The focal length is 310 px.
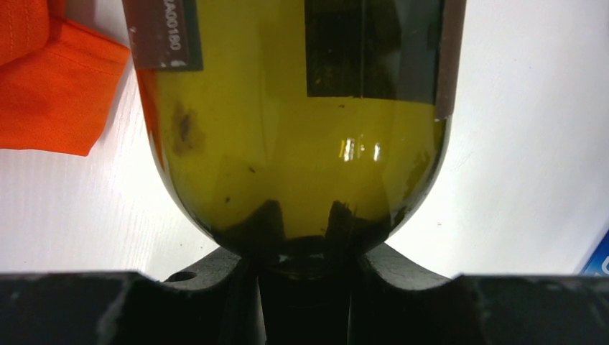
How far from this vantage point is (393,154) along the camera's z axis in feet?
0.245

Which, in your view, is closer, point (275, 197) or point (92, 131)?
point (275, 197)

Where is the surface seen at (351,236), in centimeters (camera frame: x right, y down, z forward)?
(1.1, 1.7, 8.2)

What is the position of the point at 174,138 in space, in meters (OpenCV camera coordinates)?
(-0.033, -0.009, 0.075)

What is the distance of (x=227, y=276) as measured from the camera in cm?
7.1

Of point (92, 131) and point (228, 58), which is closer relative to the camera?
point (228, 58)

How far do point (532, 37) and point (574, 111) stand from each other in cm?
10.2

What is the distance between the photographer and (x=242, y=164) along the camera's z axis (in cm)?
7.2

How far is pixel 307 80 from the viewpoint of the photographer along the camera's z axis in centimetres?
6.4

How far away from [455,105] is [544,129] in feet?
0.377

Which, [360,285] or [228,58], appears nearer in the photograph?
[228,58]

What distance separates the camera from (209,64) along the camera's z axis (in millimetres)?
66

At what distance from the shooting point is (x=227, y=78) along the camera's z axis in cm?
6.6

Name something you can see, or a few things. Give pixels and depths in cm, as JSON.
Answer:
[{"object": "wine bottle", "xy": [294, 165], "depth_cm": 7.1}]

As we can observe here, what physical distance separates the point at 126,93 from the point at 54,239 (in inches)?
5.05

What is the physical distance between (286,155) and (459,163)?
28.1 centimetres

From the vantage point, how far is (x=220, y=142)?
0.071 metres

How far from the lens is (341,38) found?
0.062 metres
